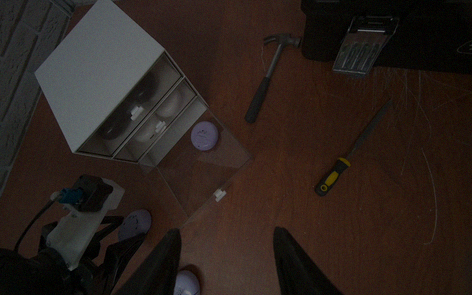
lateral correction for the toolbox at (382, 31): Right
